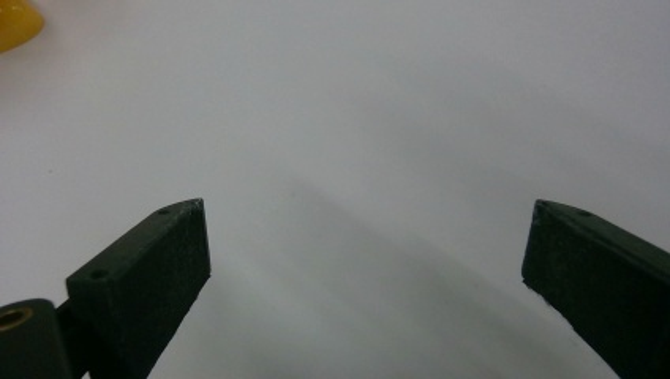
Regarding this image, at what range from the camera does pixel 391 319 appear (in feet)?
0.418

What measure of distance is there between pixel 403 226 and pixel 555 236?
0.067 metres

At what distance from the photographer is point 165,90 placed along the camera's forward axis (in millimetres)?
176

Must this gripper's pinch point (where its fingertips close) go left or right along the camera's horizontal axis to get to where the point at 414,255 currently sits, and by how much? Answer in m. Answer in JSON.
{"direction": "right", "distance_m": 0.023}

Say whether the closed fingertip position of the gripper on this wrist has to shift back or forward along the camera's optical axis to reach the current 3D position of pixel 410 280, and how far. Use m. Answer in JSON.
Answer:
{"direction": "forward", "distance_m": 0.021}

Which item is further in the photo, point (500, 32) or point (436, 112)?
point (500, 32)

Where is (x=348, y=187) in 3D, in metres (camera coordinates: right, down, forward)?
(0.006, -0.001, 0.150)

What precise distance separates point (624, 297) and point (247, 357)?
112mm

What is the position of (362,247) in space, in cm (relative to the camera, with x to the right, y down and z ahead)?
(1.1, 2.3, 13.9)

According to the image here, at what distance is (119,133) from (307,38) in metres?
0.108

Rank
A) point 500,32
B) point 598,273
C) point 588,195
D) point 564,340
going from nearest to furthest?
point 598,273 < point 564,340 < point 588,195 < point 500,32

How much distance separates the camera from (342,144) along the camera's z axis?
15.9 centimetres

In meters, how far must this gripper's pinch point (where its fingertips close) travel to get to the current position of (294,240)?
0.041

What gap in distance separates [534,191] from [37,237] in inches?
8.42

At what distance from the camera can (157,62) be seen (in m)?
0.185

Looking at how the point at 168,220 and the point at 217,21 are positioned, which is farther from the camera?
the point at 217,21

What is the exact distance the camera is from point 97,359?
60mm

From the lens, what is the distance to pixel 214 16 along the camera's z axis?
197 mm

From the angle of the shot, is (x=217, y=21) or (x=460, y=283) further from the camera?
(x=217, y=21)

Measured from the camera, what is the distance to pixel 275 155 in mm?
158

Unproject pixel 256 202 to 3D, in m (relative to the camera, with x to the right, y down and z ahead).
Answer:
(-0.034, 0.006, 0.149)

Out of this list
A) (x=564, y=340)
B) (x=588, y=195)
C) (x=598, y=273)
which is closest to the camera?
(x=598, y=273)

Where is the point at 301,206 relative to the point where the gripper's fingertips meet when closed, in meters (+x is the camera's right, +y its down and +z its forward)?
(-0.023, 0.001, 0.035)

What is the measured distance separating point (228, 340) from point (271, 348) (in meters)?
0.016

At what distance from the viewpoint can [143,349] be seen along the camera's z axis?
0.216ft

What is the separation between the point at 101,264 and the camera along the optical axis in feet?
0.202

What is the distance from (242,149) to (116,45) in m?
0.106
